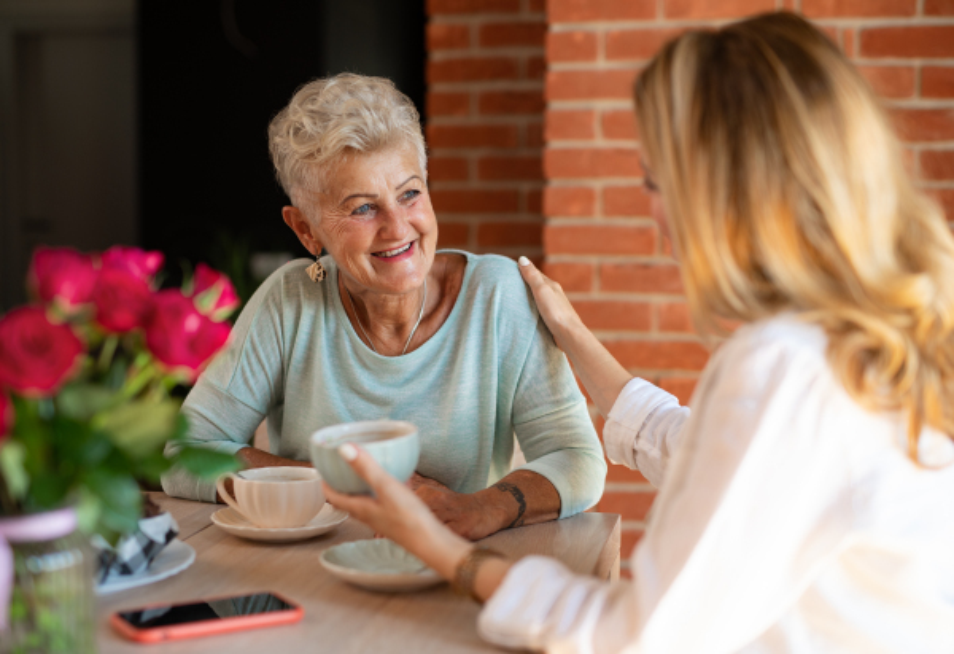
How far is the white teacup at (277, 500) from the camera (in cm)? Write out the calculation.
Edges: (219, 495), (324, 496)
Real span across the view ≈ 13.5 cm
Span in the image = √((324 − 219)² + (496 − 495)²) = 105 px
Focal length ≈ 900 px
Depth = focal length × real span ÷ span in the image = 900 × 13.5 ÷ 105 = 115.7 cm
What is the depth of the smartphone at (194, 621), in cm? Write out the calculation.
Edges: (114, 629), (299, 605)
Real span across the view ≈ 18.7 cm
Span in the image = √((299 − 114)² + (629 − 605)²) = 187 px
Depth = focal length × real span ÷ span in the image = 900 × 18.7 ÷ 187 = 90.0 cm
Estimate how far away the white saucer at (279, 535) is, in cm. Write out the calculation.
Edges: (211, 520), (348, 515)
Real span across the view ≈ 17.8 cm
Span in the image = √((348 − 211)² + (520 − 515)²) = 137 px
Depth = focal length × real span ÷ span in the image = 900 × 17.8 ÷ 137 = 116.9 cm
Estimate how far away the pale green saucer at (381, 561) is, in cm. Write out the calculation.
Edges: (318, 561), (441, 577)
Real span across the view ≈ 14.3 cm
Span in the image = √((441 − 318)² + (577 − 561)²) = 124 px
Depth = focal length × real span ÷ span in the image = 900 × 14.3 ÷ 124 = 103.8 cm
